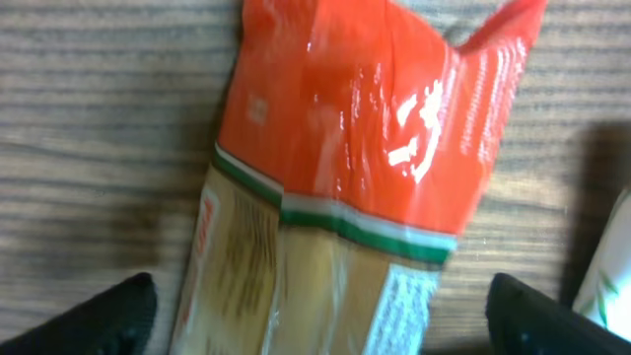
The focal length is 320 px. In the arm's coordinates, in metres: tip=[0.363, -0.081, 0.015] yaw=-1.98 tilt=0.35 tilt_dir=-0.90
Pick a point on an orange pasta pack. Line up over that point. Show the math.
Orange pasta pack: at (369, 107)
Where the gripper would land: (302, 258)
Gap right in the picture ≈ 0.011 m
Gap up in the picture ≈ 0.053 m
Picture right, in the arm's axes = (cos(yaw), sin(yaw)) = (cos(-1.98), sin(-1.98)) = (-0.398, -0.917)
Picture up, in the arm's axes = (-sin(yaw), cos(yaw)) = (0.917, -0.398)
Move = gap right * picture right + gap up * picture up = 0.011 * (-0.398, -0.917) + 0.053 * (0.917, -0.398) = (0.044, -0.031) m
New position = tip + move = (0.363, -0.081) + (0.044, -0.031) = (0.407, -0.112) m
Length of the move = sqrt(0.044^2 + (-0.031)^2) = 0.054 m
Lined up before the move (within 0.02 m)? 0.054 >= 0.02, so no
